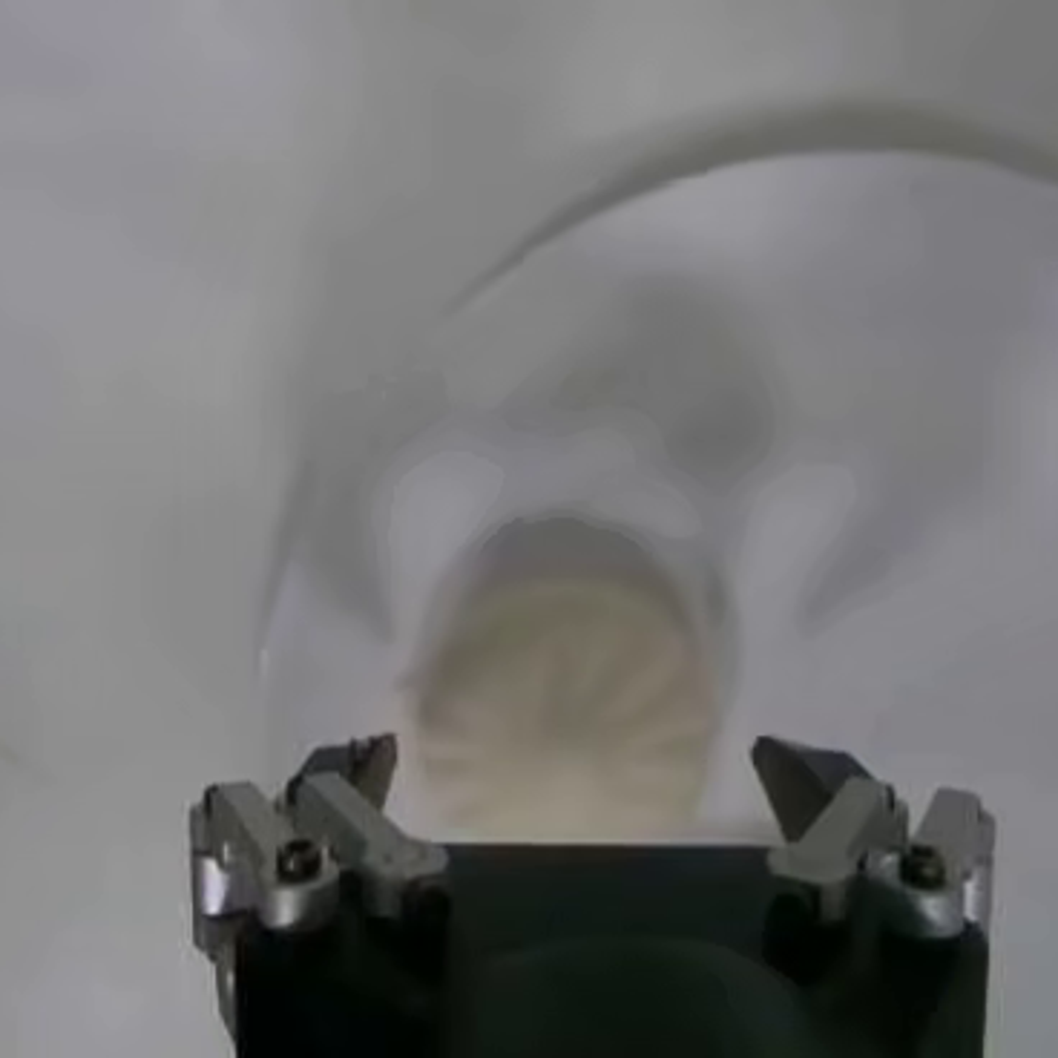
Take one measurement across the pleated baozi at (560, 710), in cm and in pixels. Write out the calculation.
True span ~ 8.1 cm
Endpoints: (418, 710), (714, 710)
Apparent span = 714 - 418 = 296 px
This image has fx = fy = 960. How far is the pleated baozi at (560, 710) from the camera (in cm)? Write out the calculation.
Distance from the camera = focal length * true span / apparent span = 960 * 8.1 / 296 = 26.3 cm
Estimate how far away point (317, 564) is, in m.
0.246
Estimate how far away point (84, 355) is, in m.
0.268
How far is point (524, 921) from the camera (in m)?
0.147
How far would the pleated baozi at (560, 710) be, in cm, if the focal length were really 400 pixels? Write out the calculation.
Distance from the camera = focal length * true span / apparent span = 400 * 8.1 / 296 = 10.9 cm
